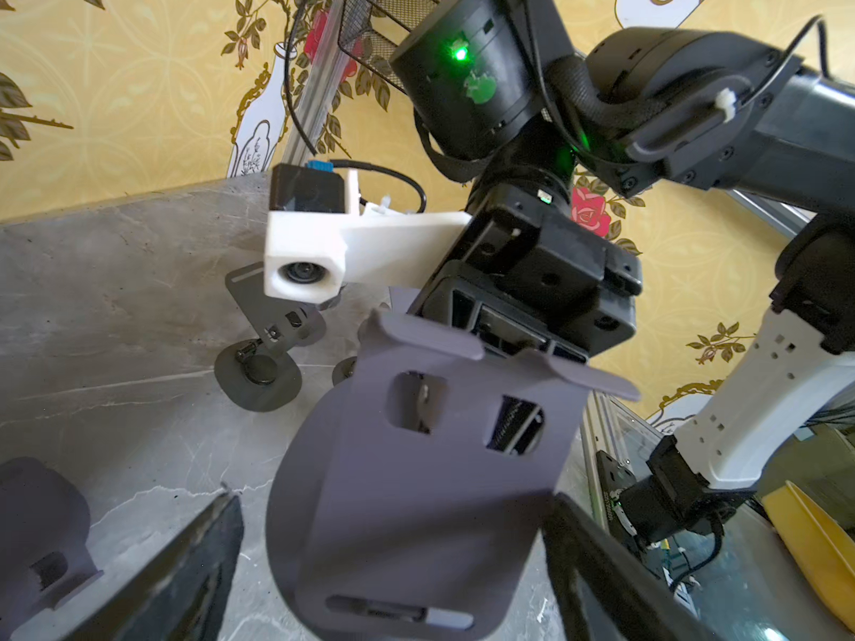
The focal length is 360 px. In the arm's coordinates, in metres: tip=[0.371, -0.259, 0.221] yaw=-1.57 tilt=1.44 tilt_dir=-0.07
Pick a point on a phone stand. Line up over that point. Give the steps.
Phone stand: pixel (402, 499)
Going straight down, the gripper lands at: (385, 513)
Error right in the image: about -0.002 m
Error up in the image: about -0.003 m
Image right, in the arm's axes = (cos(yaw), sin(yaw)) = (cos(-1.57), sin(-1.57)) = (0.001, -1.000)
Image up, in the arm's axes = (-sin(yaw), cos(yaw)) = (1.000, 0.001)
Move = error right * image right + error up * image up = -0.002 * (0.001, -1.000) + (-0.003) * (1.000, 0.001) = (-0.003, 0.002) m
Target = tip + move = (0.371, -0.259) + (-0.003, 0.002) = (0.368, -0.257) m
Length of the move = sqrt((-0.003)^2 + 0.002^2) = 0.004 m
Lined up before the move (within 0.02 m)? 0.004 < 0.02, so yes
